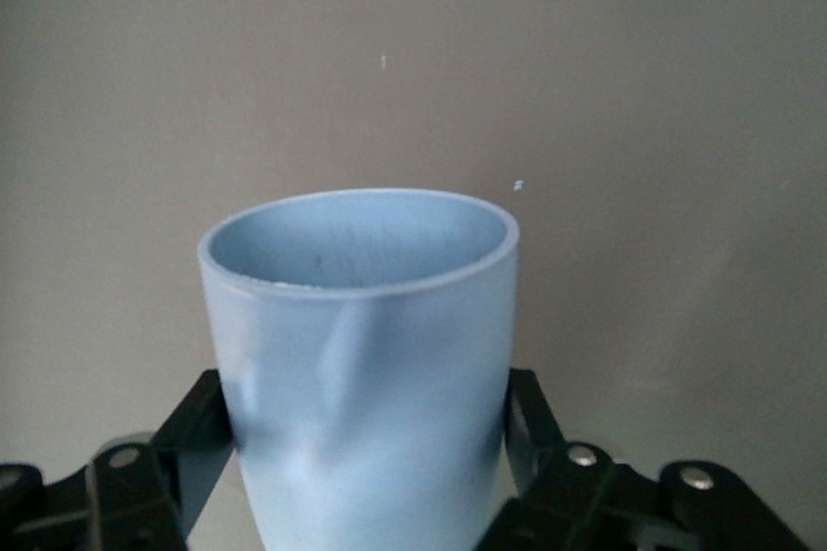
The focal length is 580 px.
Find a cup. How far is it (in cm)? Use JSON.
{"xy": [359, 305], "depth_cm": 10.5}
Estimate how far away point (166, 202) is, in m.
0.52
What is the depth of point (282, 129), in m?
0.48
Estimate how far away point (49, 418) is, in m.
0.67
